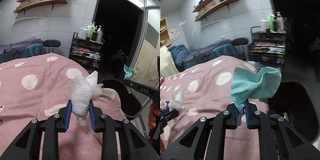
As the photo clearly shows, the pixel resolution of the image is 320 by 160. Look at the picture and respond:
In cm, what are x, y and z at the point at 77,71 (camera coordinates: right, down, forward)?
(-1.1, -3.9, 33.6)

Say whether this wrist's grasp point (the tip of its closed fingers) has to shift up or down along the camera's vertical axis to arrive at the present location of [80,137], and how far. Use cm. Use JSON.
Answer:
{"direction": "down", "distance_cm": 6.9}

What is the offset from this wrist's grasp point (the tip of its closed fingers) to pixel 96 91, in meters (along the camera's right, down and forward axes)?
(0.029, -0.018, 0.006)

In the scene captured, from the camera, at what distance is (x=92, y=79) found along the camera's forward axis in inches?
5.62

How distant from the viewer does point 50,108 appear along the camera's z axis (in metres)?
0.200

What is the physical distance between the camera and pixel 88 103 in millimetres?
115

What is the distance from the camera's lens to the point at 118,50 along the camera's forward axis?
2.429 meters

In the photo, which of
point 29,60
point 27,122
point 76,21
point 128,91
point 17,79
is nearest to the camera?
point 27,122

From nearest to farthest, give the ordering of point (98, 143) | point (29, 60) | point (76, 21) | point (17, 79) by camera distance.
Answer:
point (98, 143)
point (17, 79)
point (29, 60)
point (76, 21)

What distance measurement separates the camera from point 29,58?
38.6 centimetres

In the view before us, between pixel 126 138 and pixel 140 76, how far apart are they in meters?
2.048

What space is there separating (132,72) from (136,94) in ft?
5.749

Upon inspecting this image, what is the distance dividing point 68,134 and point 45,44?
4.384 ft

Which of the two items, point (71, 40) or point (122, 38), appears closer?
point (71, 40)

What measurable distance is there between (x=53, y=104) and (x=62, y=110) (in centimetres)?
15.2

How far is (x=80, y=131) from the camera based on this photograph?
0.125 metres

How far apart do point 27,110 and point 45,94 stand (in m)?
0.103

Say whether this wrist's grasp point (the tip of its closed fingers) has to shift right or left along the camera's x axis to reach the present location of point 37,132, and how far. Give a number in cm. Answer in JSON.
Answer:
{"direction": "left", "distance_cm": 4.3}

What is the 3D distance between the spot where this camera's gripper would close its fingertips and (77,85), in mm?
30

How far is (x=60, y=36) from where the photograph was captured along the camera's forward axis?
3.751 feet

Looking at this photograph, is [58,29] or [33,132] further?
[58,29]

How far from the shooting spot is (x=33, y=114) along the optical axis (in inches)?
5.80

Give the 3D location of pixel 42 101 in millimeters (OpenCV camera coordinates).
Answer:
(-132, 74, 232)

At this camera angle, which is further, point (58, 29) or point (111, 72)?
point (111, 72)

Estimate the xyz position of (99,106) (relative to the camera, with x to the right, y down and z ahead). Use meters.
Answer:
(0.055, 0.074, 0.195)

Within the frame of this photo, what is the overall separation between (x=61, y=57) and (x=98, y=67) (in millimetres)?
439

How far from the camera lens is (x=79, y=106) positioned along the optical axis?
0.368 ft
